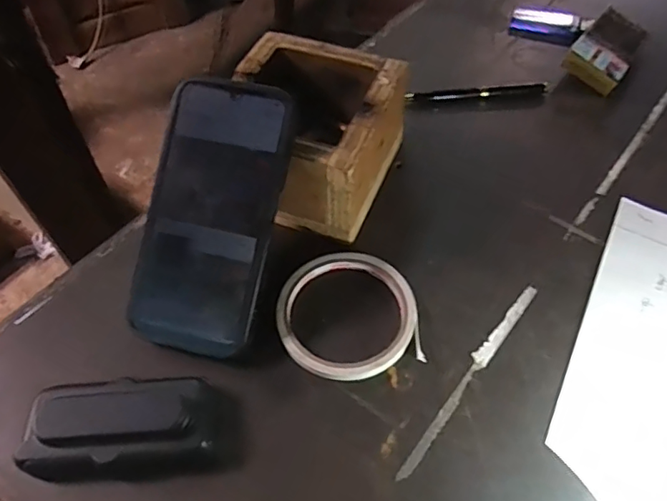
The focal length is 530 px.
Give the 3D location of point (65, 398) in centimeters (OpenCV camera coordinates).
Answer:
(-15.4, 8.5, 30.7)

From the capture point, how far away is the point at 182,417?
0.990 feet

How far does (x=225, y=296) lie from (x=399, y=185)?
0.173 metres

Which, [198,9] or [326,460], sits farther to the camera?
[198,9]

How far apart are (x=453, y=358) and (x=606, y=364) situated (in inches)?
3.76

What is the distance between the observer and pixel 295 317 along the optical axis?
0.361 meters

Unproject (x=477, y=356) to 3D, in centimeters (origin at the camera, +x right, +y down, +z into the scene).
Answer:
(9.2, 6.8, 34.2)

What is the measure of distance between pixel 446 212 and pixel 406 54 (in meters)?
0.207

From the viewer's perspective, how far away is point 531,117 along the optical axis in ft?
1.559

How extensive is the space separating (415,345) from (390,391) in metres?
0.035

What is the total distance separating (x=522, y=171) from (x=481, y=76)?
0.460 ft

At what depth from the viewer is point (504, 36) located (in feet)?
1.809

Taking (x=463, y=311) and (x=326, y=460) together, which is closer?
(x=326, y=460)

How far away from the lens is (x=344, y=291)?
1.244 ft

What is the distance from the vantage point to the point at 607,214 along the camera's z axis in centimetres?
40.5

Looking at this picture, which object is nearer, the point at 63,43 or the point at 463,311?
the point at 463,311

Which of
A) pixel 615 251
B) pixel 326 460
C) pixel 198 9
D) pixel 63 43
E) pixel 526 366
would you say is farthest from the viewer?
pixel 198 9

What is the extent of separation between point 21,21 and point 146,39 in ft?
3.257

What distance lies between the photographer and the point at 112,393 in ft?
1.017

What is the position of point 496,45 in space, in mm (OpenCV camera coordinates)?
(166, -210, 547)

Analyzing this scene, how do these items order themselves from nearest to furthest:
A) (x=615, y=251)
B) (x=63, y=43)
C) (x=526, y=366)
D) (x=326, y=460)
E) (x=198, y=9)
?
(x=326, y=460) → (x=526, y=366) → (x=615, y=251) → (x=63, y=43) → (x=198, y=9)

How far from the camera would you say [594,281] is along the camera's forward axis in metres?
0.372

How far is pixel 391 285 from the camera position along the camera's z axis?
0.370 metres
